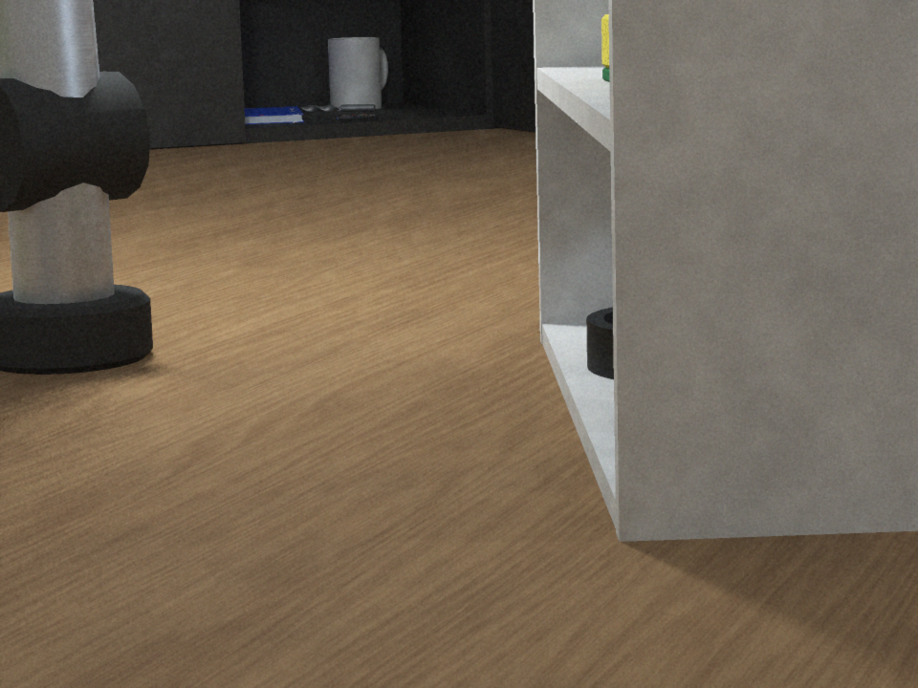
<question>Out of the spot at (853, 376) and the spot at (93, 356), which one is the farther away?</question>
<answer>the spot at (93, 356)</answer>
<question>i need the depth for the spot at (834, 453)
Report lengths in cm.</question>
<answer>73.2 centimetres</answer>
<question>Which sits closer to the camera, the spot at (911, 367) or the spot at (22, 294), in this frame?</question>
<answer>the spot at (911, 367)</answer>
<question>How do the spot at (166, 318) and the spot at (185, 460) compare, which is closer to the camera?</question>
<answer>the spot at (185, 460)</answer>
